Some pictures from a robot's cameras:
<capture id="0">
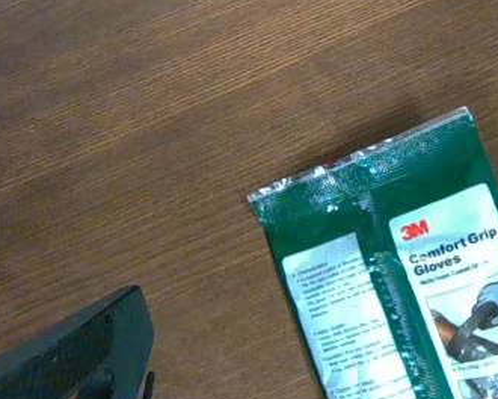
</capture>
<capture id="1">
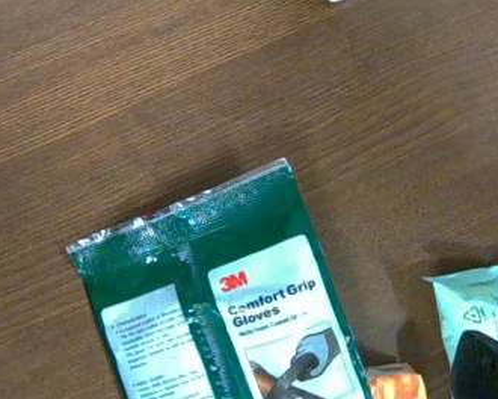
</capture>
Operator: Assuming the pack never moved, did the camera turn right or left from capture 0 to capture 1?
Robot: Right
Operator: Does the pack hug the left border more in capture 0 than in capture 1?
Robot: No
